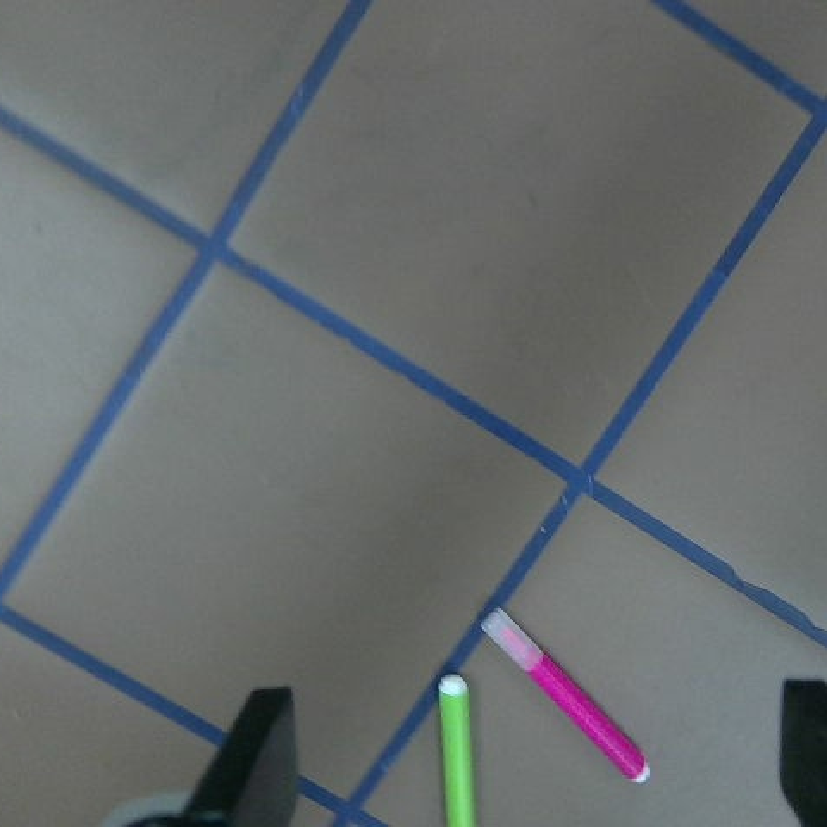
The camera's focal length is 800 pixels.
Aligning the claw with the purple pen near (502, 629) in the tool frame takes 0.1 inches right and 3.8 inches down.
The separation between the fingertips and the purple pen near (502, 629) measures 11.8 inches.
